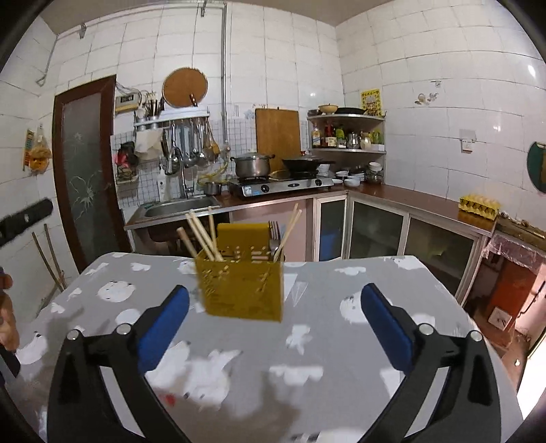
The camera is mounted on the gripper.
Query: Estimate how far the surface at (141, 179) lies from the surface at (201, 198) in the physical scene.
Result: Around 0.535 meters
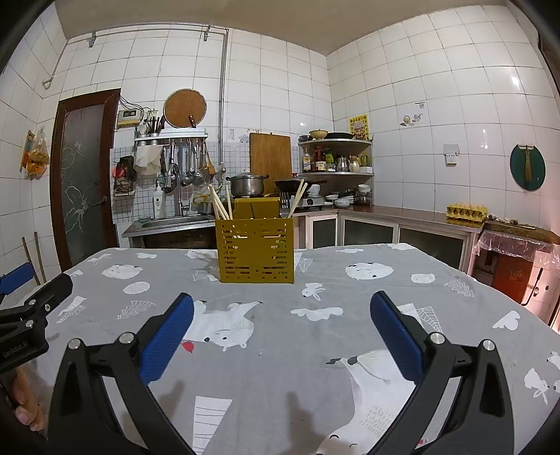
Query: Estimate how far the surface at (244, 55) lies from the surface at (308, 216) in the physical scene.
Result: Around 1.748 meters
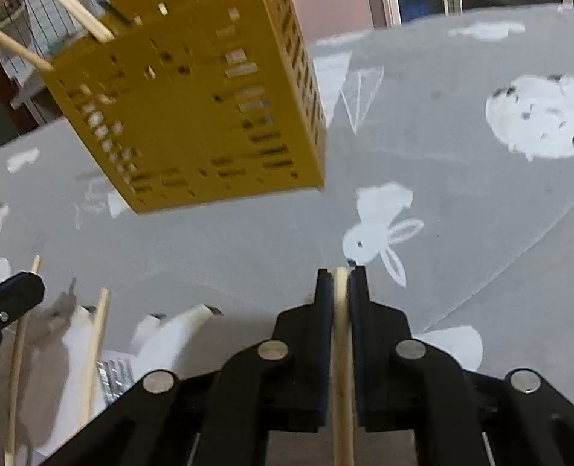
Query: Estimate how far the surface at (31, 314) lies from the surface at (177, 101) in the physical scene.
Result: Around 0.207 meters
